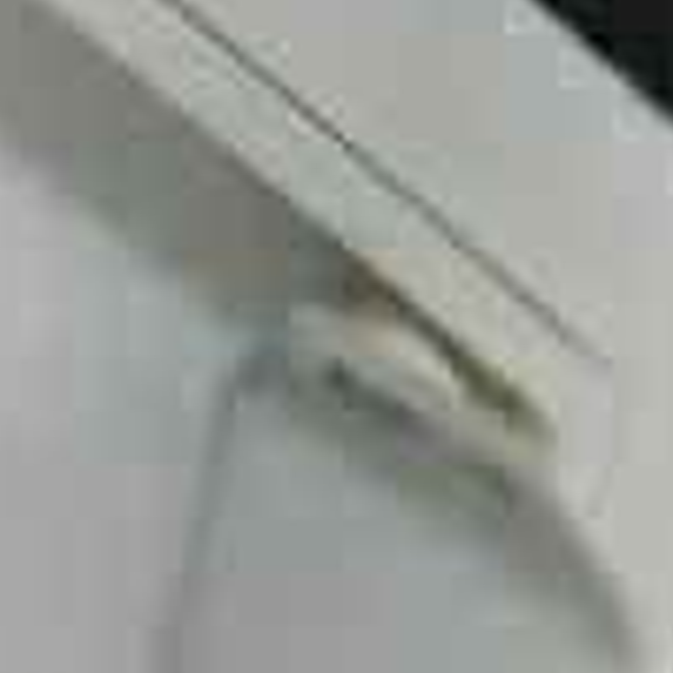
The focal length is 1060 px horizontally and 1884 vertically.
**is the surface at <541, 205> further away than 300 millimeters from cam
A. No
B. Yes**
A

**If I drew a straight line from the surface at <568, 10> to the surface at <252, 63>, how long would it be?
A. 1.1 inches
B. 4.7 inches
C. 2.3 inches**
C

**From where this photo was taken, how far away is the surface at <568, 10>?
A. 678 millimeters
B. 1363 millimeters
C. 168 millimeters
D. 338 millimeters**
C

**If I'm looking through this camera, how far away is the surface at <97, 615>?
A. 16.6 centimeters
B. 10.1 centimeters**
A

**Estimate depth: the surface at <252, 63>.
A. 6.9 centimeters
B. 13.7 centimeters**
B

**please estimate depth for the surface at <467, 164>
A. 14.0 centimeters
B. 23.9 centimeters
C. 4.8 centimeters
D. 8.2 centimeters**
A

